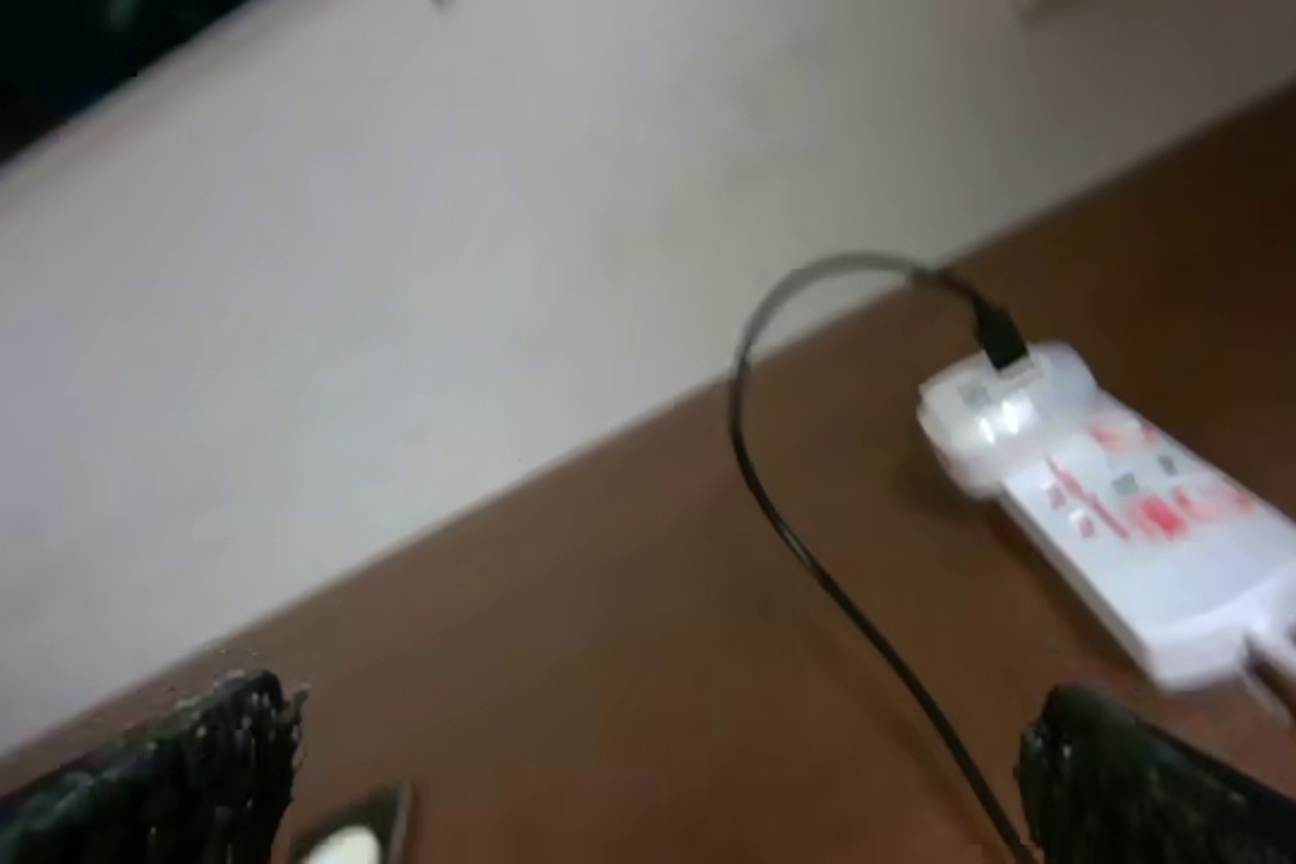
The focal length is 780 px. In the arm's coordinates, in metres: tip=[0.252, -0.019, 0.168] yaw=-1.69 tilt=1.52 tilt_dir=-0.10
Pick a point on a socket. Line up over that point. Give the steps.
Socket: pixel (1119, 500)
Spot straight below the gripper: below the image
Gap right in the image ≈ 0.109 m
Gap up in the image ≈ 0.181 m
Image right, in the arm's axes = (cos(yaw), sin(yaw)) = (cos(-1.69), sin(-1.69)) = (-0.119, -0.993)
Image up, in the arm's axes = (-sin(yaw), cos(yaw)) = (0.993, -0.119)
Move = gap right · image right + gap up · image up = 0.109 · (-0.119, -0.993) + 0.181 · (0.993, -0.119) = (0.167, -0.130) m
Target = tip + move = (0.252, -0.019) + (0.167, -0.130) = (0.419, -0.149) m
Distance to move = √(0.167² + (-0.130)²) = 0.212 m
Lined up already (within 0.02 m)? 0.212 ≥ 0.02, so no
